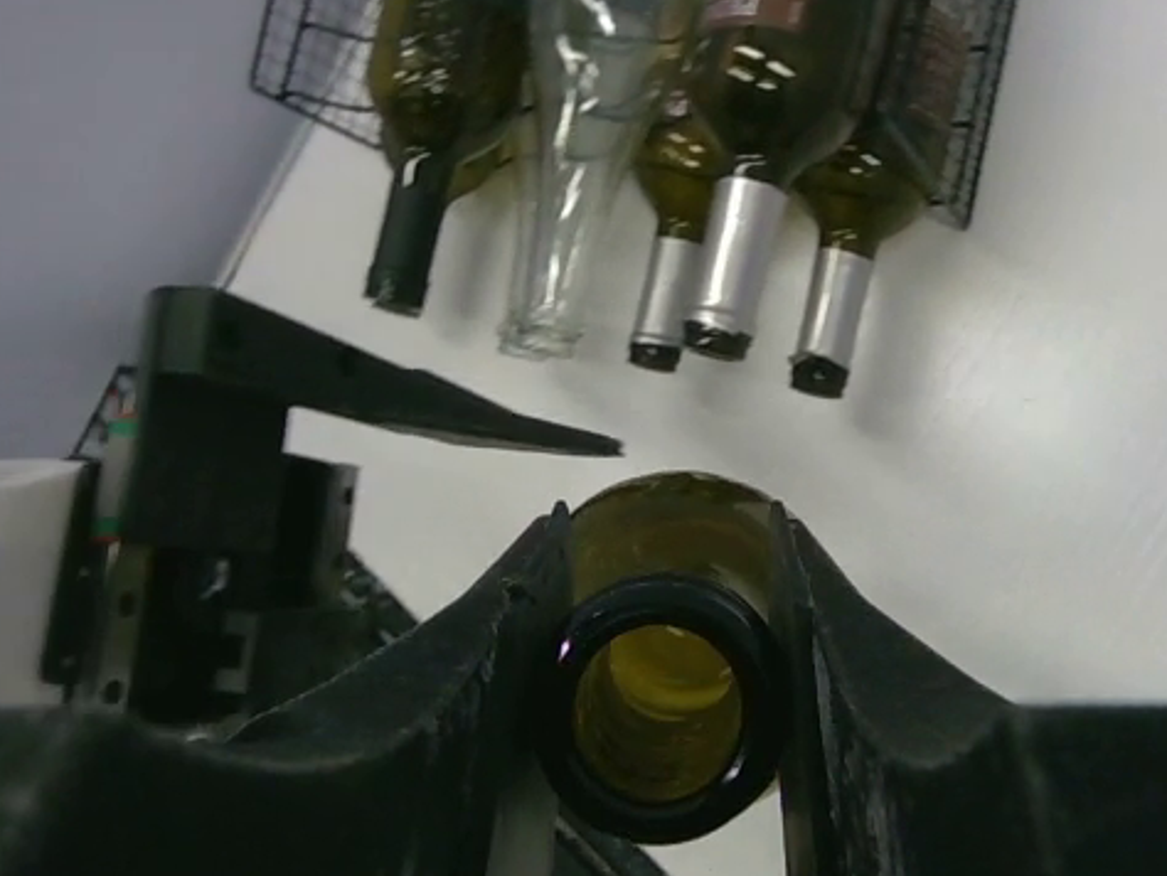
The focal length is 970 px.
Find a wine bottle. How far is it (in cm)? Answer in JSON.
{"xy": [663, 535], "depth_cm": 13.1}
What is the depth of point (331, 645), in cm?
29.4
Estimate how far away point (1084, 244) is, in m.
0.47
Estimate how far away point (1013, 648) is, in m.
0.47
